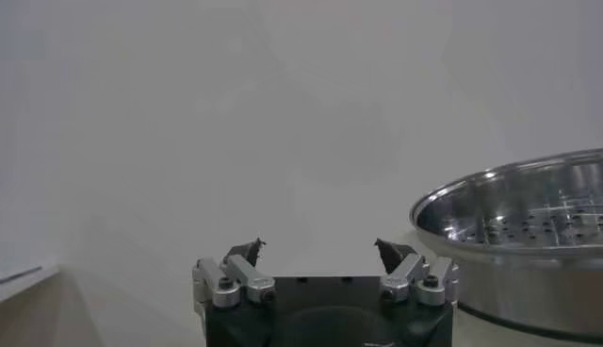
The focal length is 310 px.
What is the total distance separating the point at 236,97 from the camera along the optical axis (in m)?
0.61

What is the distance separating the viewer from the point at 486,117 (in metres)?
0.64

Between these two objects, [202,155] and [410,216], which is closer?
[410,216]

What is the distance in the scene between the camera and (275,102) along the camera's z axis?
2.024 feet

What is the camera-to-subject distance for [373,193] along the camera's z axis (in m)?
0.65

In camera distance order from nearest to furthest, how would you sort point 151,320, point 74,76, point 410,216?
point 410,216 < point 74,76 < point 151,320

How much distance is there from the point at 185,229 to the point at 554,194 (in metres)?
0.64

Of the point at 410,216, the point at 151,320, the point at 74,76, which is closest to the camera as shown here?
the point at 410,216

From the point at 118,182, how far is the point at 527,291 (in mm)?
675

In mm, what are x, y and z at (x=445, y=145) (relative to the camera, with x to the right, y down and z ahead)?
(298, -68, 644)

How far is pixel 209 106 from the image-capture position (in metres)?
0.61

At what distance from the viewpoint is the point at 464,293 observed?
0.29 metres

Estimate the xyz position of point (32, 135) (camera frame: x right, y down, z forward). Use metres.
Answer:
(-0.528, -0.085, 0.604)

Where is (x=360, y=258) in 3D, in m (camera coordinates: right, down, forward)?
(0.128, 0.174, 0.677)

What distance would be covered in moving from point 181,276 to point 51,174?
0.33m

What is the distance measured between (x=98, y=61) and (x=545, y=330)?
0.76 meters

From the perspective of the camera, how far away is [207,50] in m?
0.60

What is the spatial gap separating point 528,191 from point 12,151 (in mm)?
913

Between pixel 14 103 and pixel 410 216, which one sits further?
pixel 14 103

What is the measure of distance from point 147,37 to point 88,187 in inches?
12.60

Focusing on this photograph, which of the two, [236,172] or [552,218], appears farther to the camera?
[236,172]

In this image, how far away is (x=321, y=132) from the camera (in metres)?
0.63

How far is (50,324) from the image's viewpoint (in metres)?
0.67
